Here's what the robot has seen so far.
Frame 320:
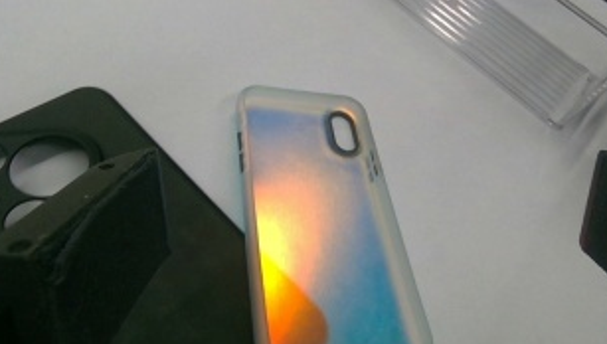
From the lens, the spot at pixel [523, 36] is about 341 millimetres away.
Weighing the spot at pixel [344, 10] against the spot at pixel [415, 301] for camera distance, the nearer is the spot at pixel [415, 301].
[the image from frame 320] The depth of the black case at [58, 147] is 198 millimetres.
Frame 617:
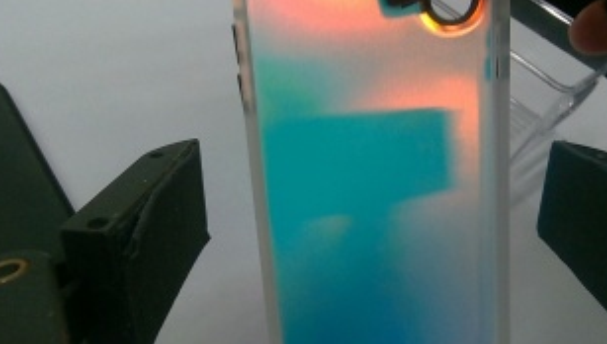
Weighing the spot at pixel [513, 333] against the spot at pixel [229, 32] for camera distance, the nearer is the spot at pixel [513, 333].
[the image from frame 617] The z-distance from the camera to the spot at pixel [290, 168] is 99 millimetres.
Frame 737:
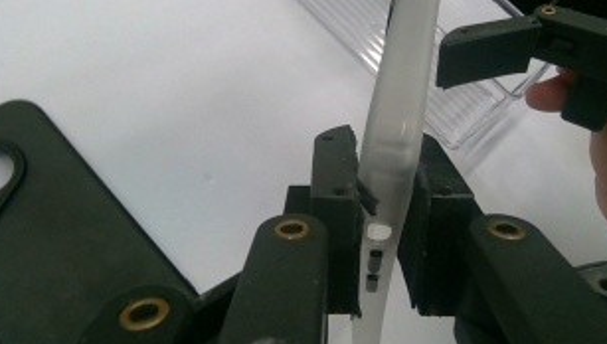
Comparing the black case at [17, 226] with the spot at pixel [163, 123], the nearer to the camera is the black case at [17, 226].
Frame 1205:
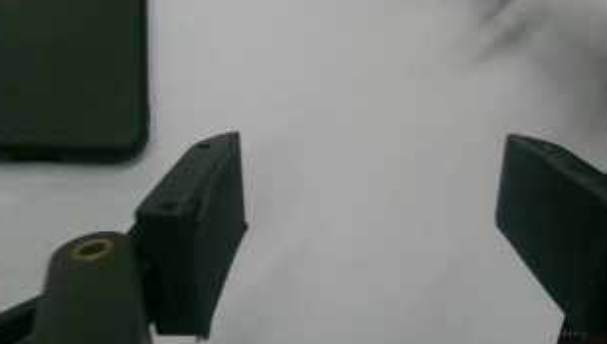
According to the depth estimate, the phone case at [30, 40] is 180 millimetres from the camera.
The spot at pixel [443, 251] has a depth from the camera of 209 millimetres.
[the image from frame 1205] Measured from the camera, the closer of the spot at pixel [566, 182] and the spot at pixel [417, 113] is the spot at pixel [566, 182].
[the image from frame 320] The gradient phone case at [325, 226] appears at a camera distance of 212 millimetres.
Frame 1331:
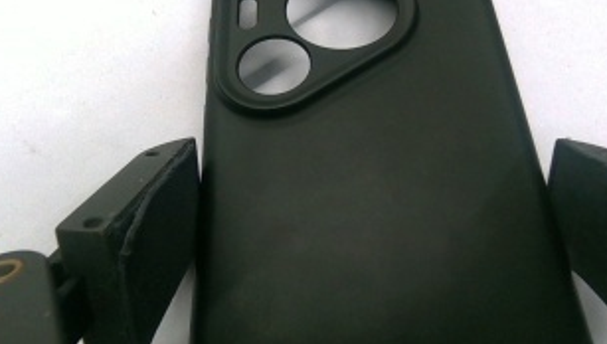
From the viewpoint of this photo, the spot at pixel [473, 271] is 77 millimetres away.
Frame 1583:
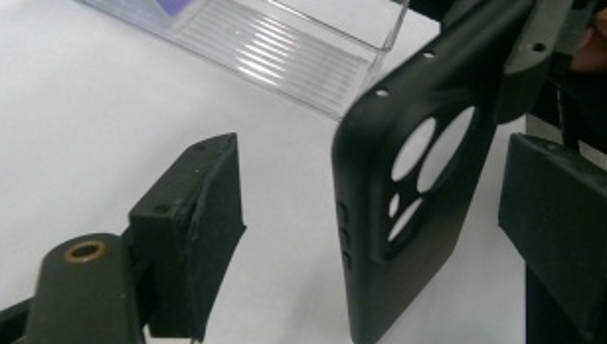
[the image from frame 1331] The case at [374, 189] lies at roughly 84 millimetres from the camera.
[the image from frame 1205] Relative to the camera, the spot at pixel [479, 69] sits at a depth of 299 millimetres.
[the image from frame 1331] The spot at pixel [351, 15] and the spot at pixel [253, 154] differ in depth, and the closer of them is the spot at pixel [253, 154].
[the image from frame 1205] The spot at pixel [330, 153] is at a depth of 216 millimetres.
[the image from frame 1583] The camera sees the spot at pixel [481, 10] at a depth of 118 millimetres.
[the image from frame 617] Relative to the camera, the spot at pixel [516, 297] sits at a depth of 216 millimetres.
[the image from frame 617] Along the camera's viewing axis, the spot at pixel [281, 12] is 108 millimetres out.
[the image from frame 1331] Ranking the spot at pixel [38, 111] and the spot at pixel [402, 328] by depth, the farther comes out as the spot at pixel [38, 111].
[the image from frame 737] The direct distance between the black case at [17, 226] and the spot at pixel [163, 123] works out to 97 millimetres.
